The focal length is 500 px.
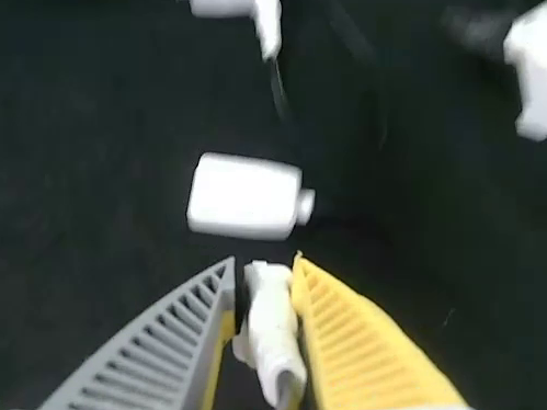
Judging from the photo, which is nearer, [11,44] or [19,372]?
[19,372]

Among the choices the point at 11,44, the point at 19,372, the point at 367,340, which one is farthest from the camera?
the point at 11,44

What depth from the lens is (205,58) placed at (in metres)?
0.262

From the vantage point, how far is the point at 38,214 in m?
0.236

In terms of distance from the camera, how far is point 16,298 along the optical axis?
22.7 centimetres

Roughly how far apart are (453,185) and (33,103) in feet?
0.708

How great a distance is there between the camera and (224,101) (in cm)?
25.7

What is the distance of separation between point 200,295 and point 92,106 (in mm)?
169

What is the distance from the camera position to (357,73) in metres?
0.268

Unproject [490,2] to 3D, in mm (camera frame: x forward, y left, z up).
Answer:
(288, -127, 118)

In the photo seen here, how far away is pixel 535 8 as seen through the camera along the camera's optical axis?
0.290m

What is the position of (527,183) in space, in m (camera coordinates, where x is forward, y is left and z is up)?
(0.262, -0.133, 0.011)

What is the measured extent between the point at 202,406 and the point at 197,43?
21.2cm

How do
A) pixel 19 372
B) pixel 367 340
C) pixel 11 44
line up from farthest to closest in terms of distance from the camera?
1. pixel 11 44
2. pixel 19 372
3. pixel 367 340

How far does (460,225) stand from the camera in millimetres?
253

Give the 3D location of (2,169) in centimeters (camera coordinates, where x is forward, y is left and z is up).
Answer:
(23.9, 12.9, 1.7)

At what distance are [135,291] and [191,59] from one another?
121mm

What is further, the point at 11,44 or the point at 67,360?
the point at 11,44

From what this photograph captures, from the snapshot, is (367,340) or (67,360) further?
(67,360)

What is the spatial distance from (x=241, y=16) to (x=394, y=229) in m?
0.140

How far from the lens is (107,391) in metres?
0.084

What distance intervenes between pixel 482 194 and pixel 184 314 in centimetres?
20.1

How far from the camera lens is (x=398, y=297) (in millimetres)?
242
